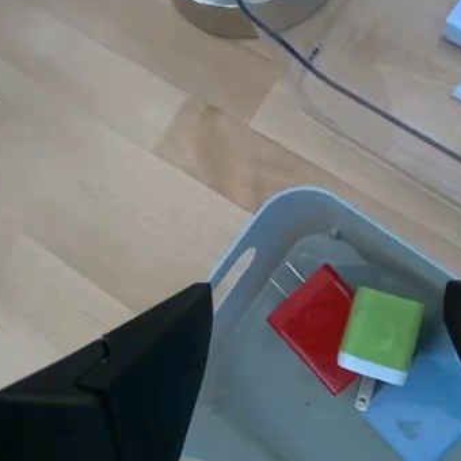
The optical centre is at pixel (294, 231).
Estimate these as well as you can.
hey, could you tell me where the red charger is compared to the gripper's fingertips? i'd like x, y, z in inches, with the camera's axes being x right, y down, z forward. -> (-0.1, 1.2, 4.9)
